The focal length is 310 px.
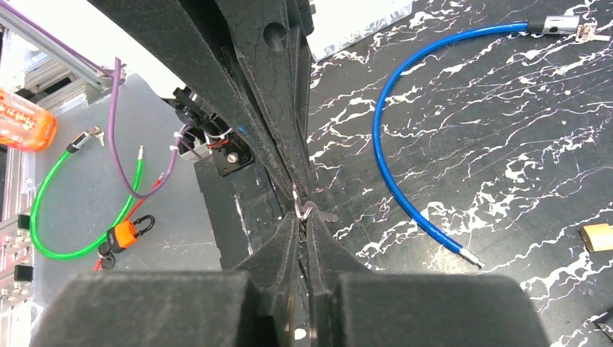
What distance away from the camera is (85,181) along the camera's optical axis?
644 millimetres

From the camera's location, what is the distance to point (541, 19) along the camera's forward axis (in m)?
0.49

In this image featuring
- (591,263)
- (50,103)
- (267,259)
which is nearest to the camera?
(267,259)

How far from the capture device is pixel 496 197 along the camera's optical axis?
1.364 feet

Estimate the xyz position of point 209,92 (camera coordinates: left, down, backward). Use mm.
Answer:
(36, -31, -115)

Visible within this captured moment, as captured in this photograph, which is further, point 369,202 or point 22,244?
point 22,244

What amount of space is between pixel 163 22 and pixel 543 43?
576 mm

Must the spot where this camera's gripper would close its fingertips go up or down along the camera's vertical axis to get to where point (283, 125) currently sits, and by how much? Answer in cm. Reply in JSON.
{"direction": "up", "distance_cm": 4.0}

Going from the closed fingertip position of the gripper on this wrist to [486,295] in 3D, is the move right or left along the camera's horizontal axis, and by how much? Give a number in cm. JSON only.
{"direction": "right", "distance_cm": 2.1}

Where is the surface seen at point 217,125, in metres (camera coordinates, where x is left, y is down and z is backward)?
(0.153, -0.088, -0.540)

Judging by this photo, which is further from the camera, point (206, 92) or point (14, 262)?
point (14, 262)

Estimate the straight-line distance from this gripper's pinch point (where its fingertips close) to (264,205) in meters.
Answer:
0.37

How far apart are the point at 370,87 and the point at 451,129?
0.489ft

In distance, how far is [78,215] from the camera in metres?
0.62

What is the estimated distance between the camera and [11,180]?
27.87 inches

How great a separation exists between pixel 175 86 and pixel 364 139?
291mm

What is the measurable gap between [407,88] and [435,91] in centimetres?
4.4

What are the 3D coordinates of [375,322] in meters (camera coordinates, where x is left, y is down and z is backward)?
(-0.007, 0.015, -0.031)

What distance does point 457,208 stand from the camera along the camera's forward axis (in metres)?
0.42

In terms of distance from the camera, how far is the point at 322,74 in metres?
0.57

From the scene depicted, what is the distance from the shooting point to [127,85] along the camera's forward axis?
71.4 cm

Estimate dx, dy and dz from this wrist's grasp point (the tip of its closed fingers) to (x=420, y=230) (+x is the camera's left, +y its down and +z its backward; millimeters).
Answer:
(-157, 54, -280)

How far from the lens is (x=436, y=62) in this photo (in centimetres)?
51.2

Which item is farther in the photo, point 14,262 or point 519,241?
point 14,262

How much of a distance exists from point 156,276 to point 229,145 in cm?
54.8

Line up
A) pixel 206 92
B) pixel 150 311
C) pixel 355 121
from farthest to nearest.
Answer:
1. pixel 355 121
2. pixel 206 92
3. pixel 150 311

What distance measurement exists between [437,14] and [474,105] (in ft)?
0.64
